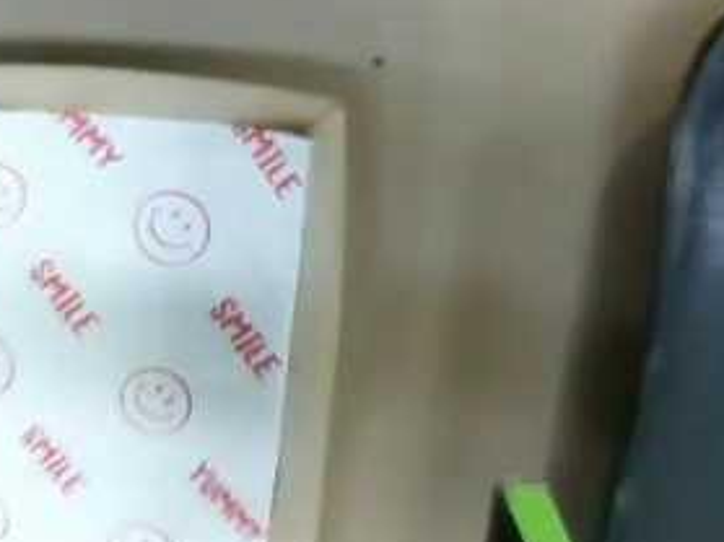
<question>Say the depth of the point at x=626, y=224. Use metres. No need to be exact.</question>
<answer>0.22</answer>
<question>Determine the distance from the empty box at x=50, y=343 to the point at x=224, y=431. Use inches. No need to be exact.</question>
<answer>2</answer>
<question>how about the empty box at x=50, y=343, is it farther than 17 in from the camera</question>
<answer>no</answer>
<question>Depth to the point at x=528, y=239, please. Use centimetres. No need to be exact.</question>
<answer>22</answer>
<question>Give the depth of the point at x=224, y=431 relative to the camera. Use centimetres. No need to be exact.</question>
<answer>22</answer>
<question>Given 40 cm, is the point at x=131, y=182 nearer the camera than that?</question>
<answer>yes</answer>
